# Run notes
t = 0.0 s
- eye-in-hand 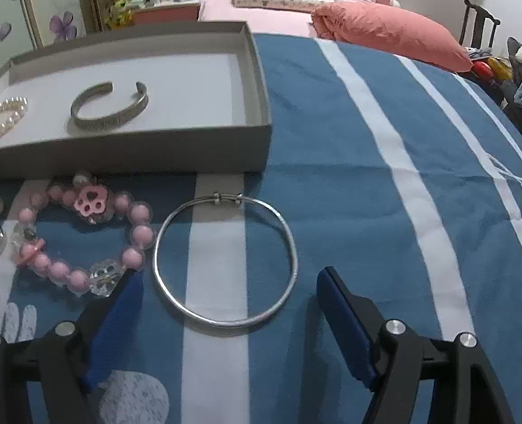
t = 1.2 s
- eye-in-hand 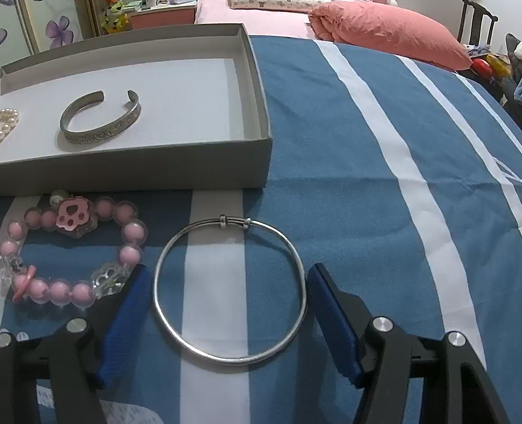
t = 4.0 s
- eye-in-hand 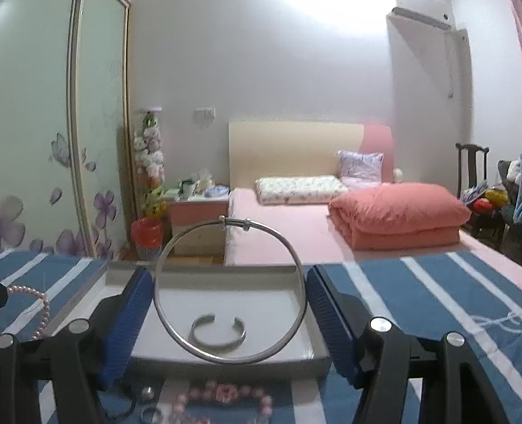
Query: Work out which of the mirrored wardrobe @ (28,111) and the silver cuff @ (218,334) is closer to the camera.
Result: the silver cuff
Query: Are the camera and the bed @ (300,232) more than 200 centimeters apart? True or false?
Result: false
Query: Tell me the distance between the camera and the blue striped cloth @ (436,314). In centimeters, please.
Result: 33.2 centimeters
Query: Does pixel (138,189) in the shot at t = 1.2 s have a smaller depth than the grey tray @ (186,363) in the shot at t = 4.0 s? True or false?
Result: true
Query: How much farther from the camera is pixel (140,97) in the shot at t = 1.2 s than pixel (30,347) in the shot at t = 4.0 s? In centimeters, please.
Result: 14.6 centimeters
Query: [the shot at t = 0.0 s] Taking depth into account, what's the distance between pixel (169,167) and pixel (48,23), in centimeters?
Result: 175.0 centimeters
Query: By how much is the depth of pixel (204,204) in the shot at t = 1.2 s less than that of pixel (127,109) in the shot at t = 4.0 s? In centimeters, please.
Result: 193.9 centimeters
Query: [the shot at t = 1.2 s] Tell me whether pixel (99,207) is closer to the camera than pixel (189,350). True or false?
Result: false
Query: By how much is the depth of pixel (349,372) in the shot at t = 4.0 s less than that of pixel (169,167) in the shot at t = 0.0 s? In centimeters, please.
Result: 8.2 centimeters
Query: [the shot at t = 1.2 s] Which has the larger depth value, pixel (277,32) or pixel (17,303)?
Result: pixel (277,32)
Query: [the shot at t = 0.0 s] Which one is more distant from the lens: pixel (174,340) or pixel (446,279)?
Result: pixel (446,279)
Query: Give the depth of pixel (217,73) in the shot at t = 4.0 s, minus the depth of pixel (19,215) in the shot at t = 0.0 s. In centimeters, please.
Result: 196.7 centimeters
